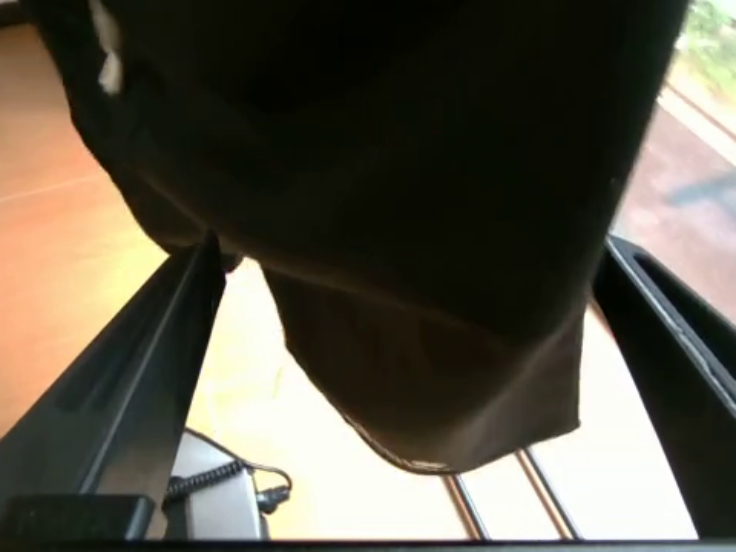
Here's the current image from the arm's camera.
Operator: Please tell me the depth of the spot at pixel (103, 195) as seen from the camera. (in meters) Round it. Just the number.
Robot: 1.42
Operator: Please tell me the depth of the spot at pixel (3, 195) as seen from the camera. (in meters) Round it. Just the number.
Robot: 1.43
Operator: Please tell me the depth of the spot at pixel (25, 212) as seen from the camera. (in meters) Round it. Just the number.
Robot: 1.38
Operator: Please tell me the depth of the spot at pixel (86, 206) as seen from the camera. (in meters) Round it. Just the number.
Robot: 1.39
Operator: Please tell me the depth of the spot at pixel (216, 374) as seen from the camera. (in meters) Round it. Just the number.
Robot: 1.11
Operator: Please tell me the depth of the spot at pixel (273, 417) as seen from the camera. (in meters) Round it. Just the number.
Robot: 1.05
